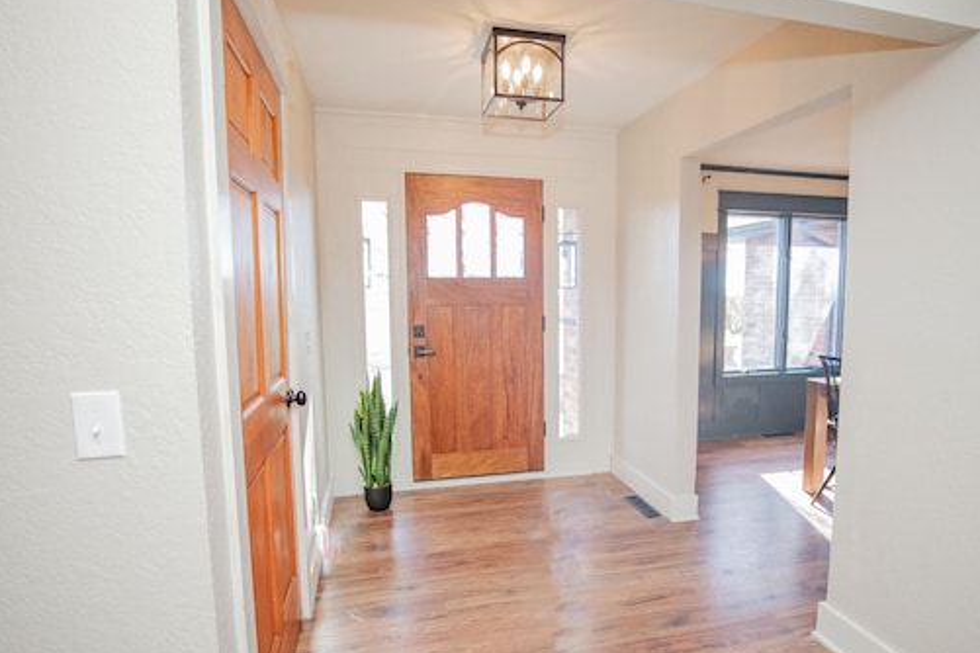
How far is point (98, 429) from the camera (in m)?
1.02
